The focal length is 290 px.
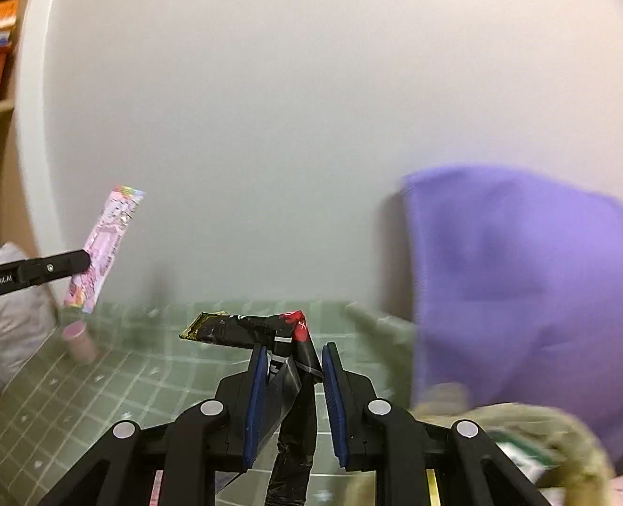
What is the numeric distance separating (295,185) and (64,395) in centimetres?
48.3

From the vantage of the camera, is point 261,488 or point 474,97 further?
point 474,97

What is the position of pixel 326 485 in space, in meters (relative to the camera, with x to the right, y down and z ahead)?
(0.019, 0.239, 0.230)

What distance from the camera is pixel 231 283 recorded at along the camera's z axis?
0.40 m

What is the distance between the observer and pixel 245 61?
289 mm

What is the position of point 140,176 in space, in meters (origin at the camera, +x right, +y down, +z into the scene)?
(-0.241, -0.115, 0.354)

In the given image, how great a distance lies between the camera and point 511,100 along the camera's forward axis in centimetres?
26.8

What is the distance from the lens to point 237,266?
0.39m

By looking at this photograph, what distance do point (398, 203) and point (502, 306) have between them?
0.560 ft

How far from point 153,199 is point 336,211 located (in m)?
0.26

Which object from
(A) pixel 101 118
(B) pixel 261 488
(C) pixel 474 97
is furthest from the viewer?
(A) pixel 101 118

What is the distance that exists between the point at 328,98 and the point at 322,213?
5.54 inches

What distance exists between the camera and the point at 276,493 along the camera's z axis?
0.09 m

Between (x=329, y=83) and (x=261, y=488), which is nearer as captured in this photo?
(x=261, y=488)

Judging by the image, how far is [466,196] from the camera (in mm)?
283

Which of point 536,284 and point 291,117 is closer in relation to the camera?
point 536,284

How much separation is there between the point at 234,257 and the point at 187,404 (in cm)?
21.7

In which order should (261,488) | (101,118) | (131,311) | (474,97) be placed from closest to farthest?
(261,488), (474,97), (101,118), (131,311)

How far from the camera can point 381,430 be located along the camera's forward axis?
6.4cm

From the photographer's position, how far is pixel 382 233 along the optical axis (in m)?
0.36

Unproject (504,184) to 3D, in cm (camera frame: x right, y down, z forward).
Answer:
(22.3, -8.3, 27.7)

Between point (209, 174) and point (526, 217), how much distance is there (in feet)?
1.26

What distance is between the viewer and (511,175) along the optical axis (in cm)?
28.6
